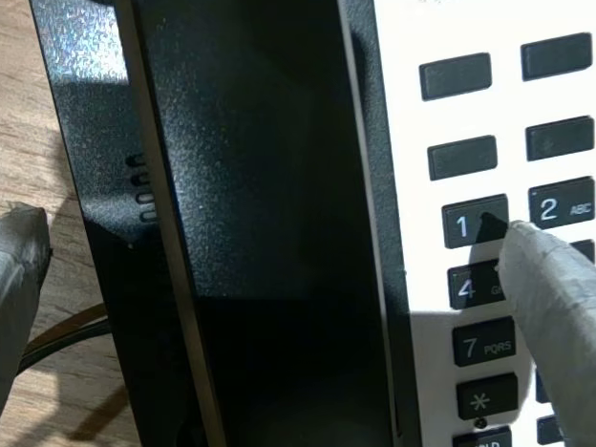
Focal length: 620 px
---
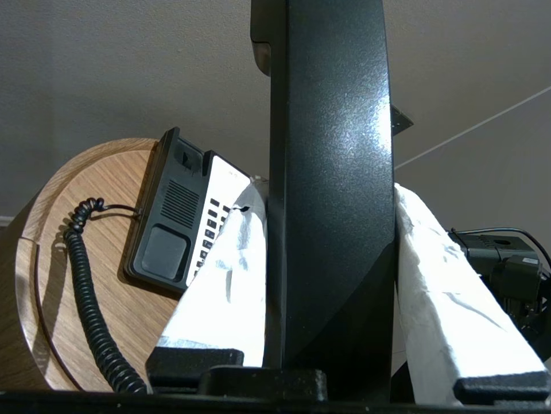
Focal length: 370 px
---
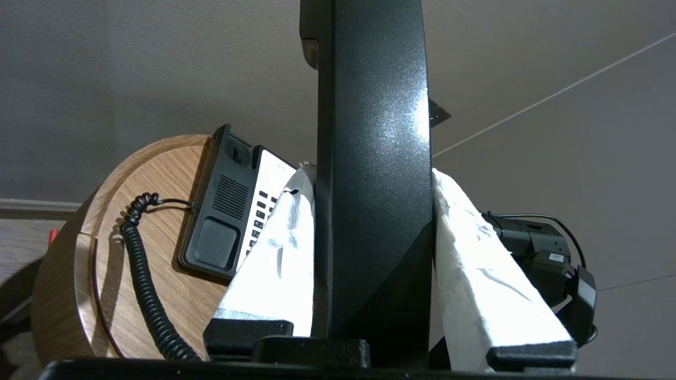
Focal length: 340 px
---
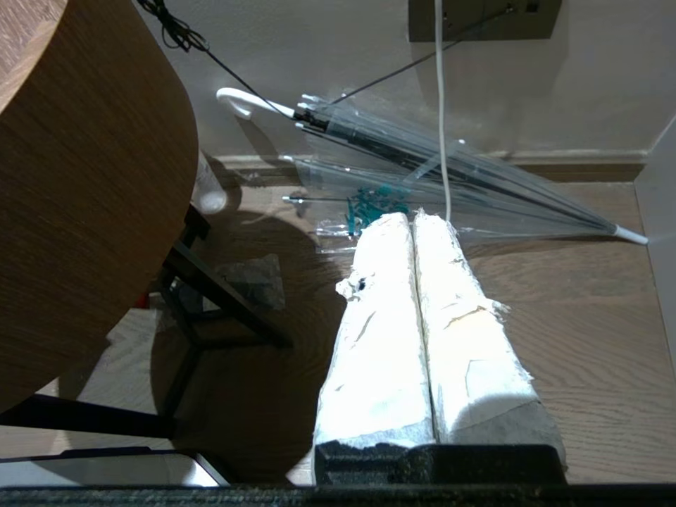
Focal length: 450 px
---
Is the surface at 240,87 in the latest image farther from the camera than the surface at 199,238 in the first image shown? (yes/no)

Yes.

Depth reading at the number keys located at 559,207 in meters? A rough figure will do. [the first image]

0.15

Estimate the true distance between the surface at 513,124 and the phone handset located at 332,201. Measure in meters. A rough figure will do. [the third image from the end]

1.03

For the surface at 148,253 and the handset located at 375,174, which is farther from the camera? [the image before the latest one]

surface at 148,253

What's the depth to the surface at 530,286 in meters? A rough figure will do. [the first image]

0.09

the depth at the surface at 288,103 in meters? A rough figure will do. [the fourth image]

0.69

